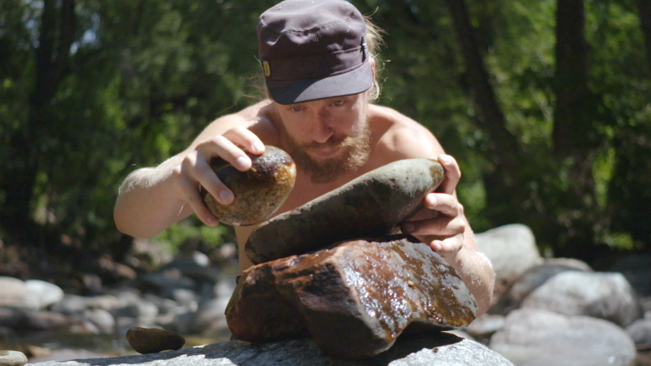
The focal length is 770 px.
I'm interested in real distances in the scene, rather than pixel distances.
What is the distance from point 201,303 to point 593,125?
6.00 meters

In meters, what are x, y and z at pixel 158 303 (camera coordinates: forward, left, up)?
(11.58, 2.50, -1.80)

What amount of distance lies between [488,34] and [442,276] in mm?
11324

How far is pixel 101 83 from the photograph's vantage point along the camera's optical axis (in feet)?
41.1

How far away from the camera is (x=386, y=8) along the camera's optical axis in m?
13.4

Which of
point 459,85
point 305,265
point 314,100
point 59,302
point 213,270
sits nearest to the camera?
point 305,265

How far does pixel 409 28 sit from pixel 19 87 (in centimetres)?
632

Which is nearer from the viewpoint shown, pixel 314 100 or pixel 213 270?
pixel 314 100

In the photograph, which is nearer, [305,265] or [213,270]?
[305,265]

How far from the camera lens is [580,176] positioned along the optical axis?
425 inches

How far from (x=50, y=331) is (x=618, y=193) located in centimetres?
760

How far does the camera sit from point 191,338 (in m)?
9.03

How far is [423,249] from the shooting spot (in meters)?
2.75

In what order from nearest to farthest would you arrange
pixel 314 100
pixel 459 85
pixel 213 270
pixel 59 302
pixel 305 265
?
1. pixel 305 265
2. pixel 314 100
3. pixel 59 302
4. pixel 459 85
5. pixel 213 270

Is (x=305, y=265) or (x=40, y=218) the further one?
(x=40, y=218)

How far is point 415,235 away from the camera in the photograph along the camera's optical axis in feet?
9.34

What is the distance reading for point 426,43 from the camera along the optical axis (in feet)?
42.9

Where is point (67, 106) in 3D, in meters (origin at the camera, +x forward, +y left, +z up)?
(12.06, 4.03, 1.20)

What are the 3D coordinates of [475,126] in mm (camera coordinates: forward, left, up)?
(12418, -2418, 916)

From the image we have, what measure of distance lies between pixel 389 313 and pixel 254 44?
473 inches

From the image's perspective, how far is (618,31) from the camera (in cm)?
1029

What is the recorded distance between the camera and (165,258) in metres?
16.6

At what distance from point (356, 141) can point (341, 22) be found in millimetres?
637
